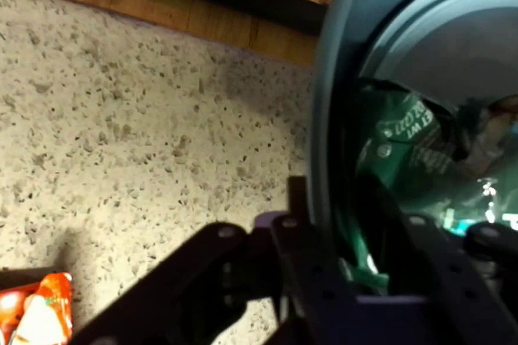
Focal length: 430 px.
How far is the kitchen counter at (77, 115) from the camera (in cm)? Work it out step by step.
Physical span ≈ 14.2 cm
Opposite edges: (35, 266), (106, 12)
Span in the image = √((106 − 35)² + (266 − 12)²) = 264 px
Depth = focal length × physical span ÷ span in the image = 430 × 14.2 ÷ 264 = 23.1 cm
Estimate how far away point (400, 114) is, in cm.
16.3
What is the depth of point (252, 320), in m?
0.246
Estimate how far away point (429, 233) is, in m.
0.123
